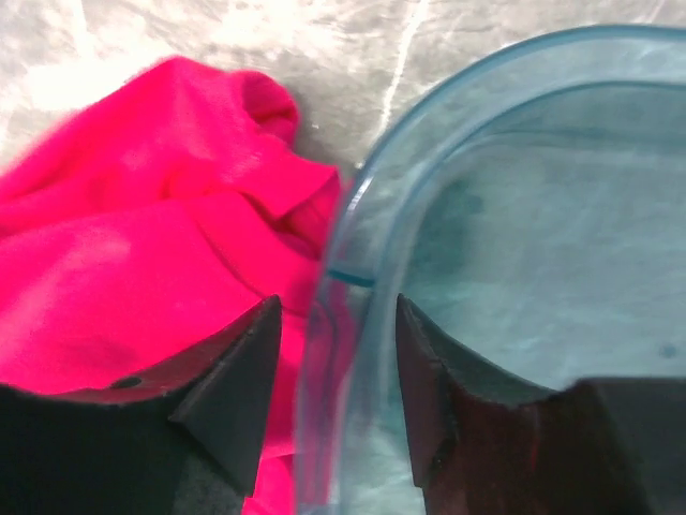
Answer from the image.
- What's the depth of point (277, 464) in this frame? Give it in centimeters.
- About 18.1cm.
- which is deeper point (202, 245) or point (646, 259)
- Point (646, 259).
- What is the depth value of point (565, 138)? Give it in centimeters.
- About 19.3cm.
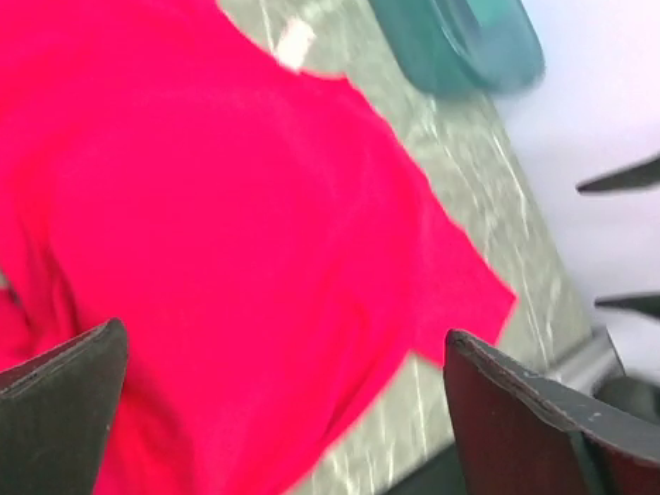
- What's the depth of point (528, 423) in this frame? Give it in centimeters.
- About 9.3cm.
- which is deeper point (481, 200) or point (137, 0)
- Point (481, 200).
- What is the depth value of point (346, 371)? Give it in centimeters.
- About 45.1cm.
